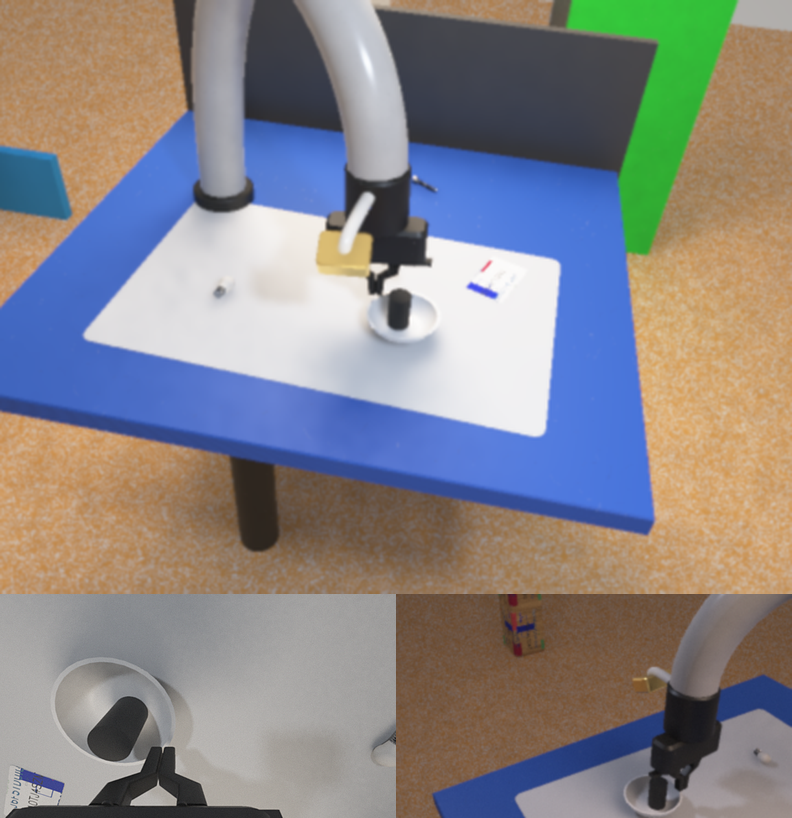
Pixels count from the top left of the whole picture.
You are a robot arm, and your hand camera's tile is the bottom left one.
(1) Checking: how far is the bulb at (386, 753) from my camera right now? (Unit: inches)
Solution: approx. 6.8 in
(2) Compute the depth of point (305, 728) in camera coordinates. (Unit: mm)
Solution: approx. 179 mm
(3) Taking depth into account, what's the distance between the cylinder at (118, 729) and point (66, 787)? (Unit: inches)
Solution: approx. 5.9 in
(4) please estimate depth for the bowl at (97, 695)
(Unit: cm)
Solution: approx. 16.4 cm
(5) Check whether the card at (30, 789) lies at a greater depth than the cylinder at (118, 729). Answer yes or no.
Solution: yes
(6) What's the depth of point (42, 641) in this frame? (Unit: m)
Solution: approx. 0.150 m
